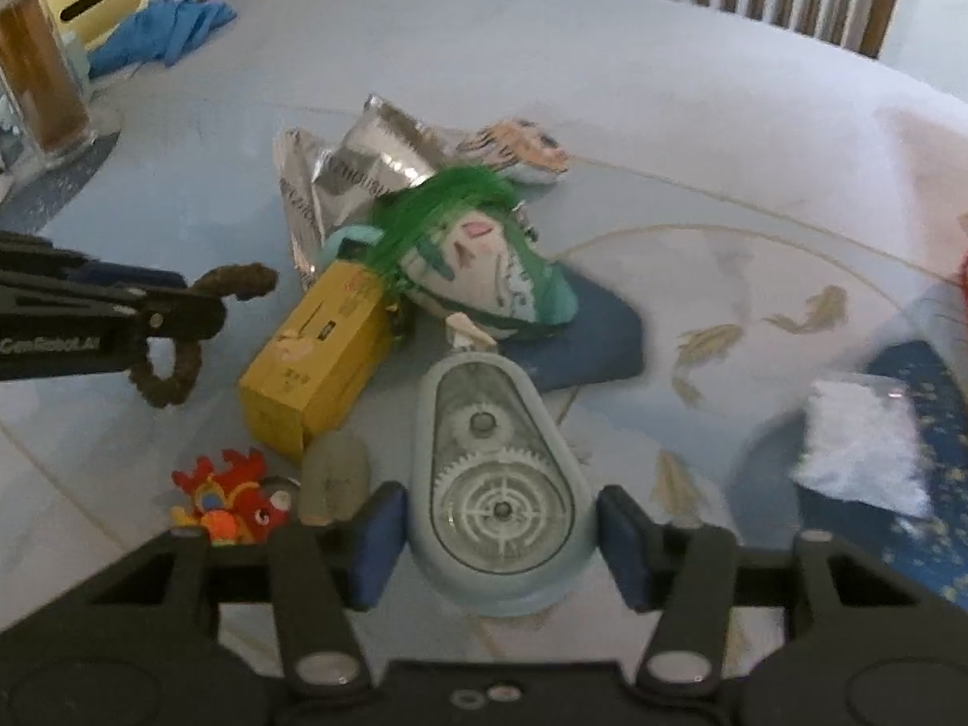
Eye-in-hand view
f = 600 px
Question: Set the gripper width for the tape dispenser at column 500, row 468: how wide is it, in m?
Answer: 0.041 metres

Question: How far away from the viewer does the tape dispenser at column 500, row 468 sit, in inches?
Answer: 5.8 inches

